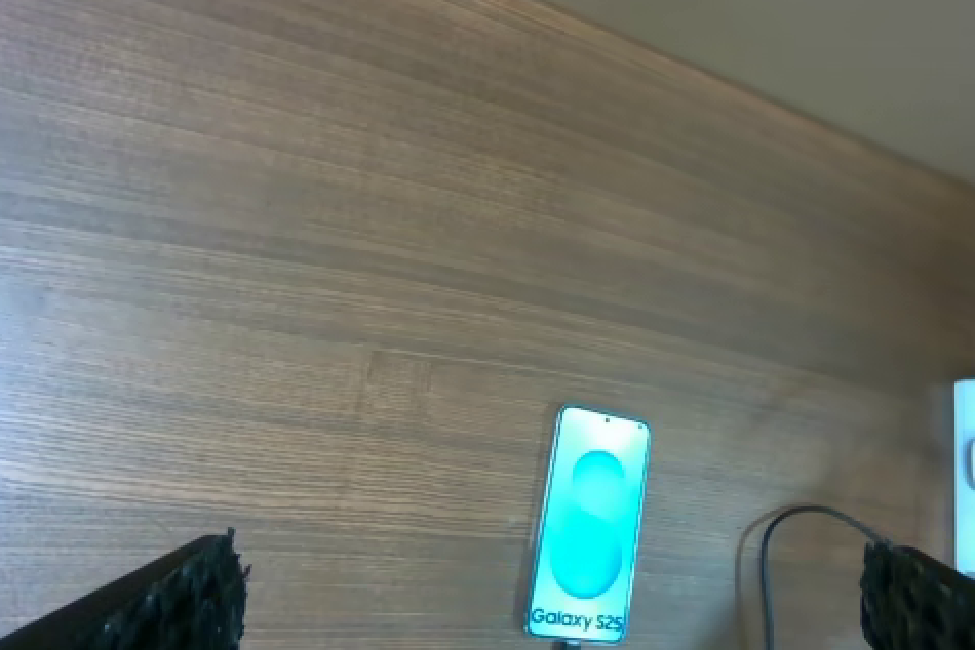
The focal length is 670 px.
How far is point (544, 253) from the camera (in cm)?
46.4
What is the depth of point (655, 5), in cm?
49.4
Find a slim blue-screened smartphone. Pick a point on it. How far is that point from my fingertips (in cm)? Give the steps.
Where the fingertips would meet: at (558, 575), depth: about 9.5 cm
Slim blue-screened smartphone: at (586, 566), depth: about 42.8 cm
Ahead = object depth - fingertip depth = 42.8 - 9.5 = 33.3 cm
Right of the fingertips: about 1.4 cm
Down from the fingertips: about 11.2 cm
Straight-line distance = sqrt(ahead^2 + right^2 + down^2) = sqrt(33.3^2 + 1.4^2 + 11.2^2) = 35.2 cm
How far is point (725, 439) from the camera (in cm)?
50.3
